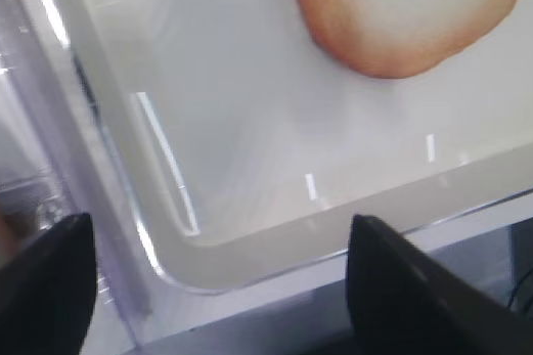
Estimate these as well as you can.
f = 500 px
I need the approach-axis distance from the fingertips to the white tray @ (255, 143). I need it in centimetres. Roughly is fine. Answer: 11 centimetres along the approach axis.
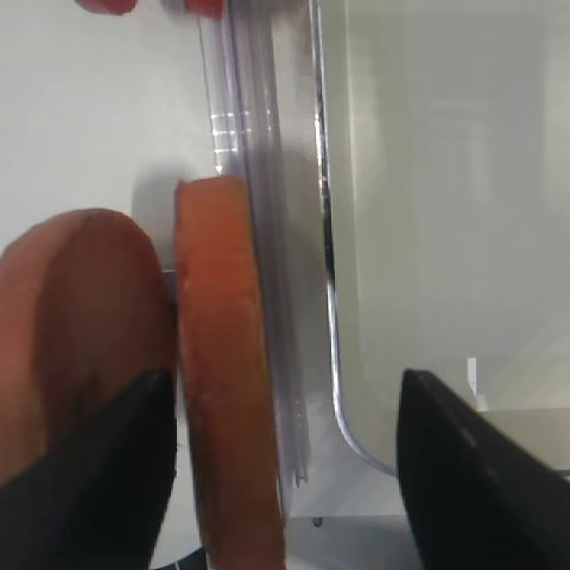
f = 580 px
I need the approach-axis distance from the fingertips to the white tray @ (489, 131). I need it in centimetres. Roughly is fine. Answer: 8 centimetres along the approach axis.
